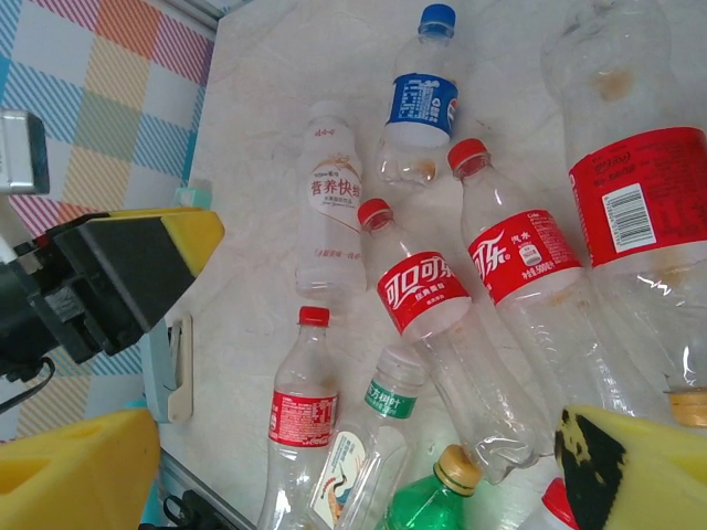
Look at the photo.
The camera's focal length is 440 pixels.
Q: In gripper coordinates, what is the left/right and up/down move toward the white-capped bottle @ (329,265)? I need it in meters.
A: Move 0.020 meters to the left and 0.101 meters down.
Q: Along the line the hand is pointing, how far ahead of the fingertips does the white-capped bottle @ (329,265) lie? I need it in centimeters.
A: Something like 28.6 centimeters.
